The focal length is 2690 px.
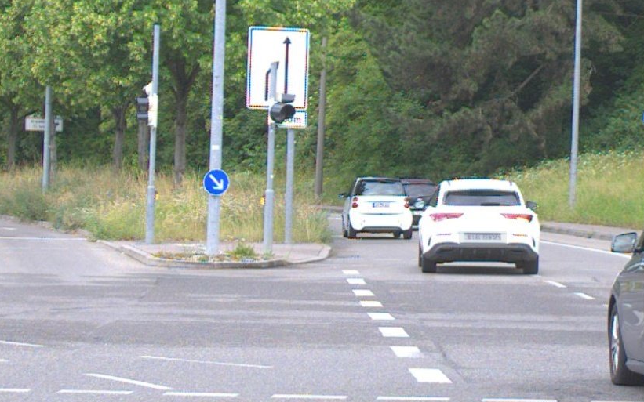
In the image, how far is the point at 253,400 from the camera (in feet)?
58.0

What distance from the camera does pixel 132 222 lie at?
54331 mm

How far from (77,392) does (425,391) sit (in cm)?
242

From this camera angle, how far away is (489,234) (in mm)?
39857

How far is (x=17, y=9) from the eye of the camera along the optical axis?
78636 mm

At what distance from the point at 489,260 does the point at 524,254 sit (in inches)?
25.1

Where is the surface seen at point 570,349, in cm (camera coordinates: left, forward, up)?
(-221, 2388, -132)

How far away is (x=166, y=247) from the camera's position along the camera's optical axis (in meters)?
46.5

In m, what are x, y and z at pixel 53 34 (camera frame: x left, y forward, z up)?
(7.64, 76.70, 4.72)

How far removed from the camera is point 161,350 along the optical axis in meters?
22.7

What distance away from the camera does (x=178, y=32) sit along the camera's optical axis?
172ft

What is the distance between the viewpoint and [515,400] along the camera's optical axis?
1793 centimetres

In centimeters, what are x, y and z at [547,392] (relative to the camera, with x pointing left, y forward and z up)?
(-157, 1870, -132)

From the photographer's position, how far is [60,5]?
3001 inches
